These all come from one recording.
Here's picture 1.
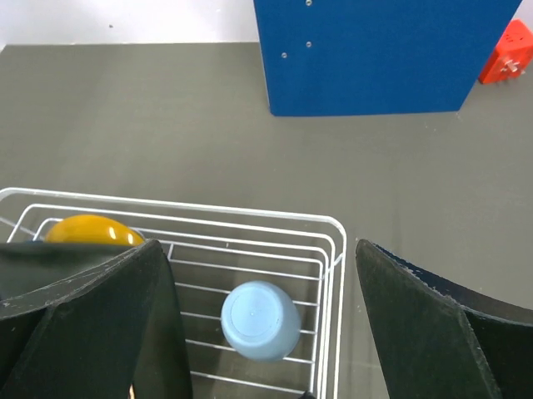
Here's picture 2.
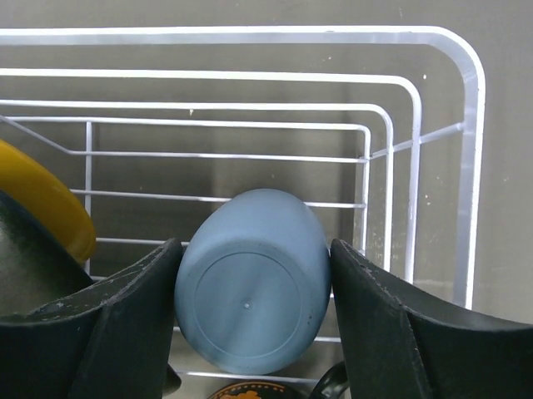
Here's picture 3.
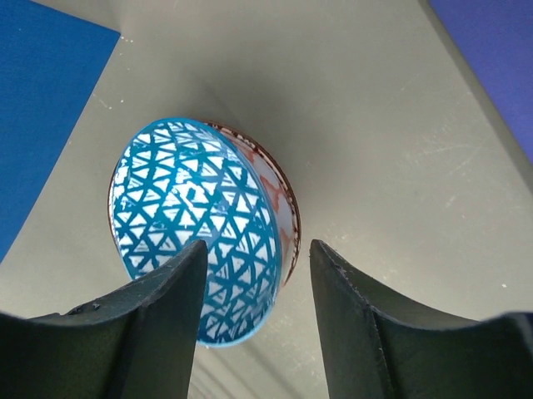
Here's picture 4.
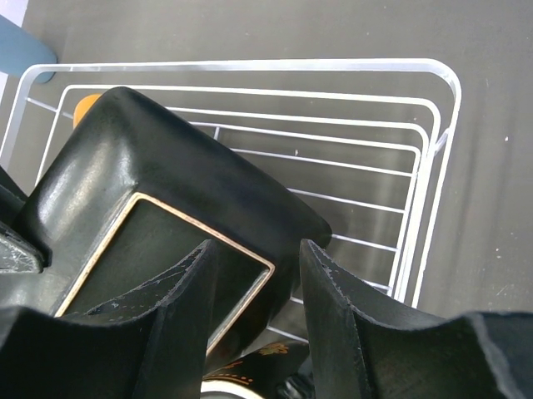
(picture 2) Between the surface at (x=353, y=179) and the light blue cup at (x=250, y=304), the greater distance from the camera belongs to the surface at (x=353, y=179).
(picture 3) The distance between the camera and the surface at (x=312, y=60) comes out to 202 millimeters.
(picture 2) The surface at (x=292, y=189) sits 236 millimeters from the camera.
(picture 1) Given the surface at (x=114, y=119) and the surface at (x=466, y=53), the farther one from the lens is the surface at (x=114, y=119).
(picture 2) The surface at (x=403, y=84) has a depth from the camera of 227 millimeters.
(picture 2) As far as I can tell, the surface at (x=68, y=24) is 249 millimeters from the camera.
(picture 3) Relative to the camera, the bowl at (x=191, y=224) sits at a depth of 196 millimeters.
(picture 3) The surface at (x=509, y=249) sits 200 millimeters from the camera.
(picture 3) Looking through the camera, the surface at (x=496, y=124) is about 185 millimeters away.
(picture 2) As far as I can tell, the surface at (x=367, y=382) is 93 millimeters from the camera.
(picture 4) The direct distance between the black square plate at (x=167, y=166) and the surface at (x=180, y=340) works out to 121 millimeters.
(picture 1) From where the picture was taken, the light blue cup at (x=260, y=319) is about 267 millimeters away.
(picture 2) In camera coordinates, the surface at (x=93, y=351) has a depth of 63 millimeters.
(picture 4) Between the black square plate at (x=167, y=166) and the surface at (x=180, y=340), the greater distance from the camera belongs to the black square plate at (x=167, y=166).
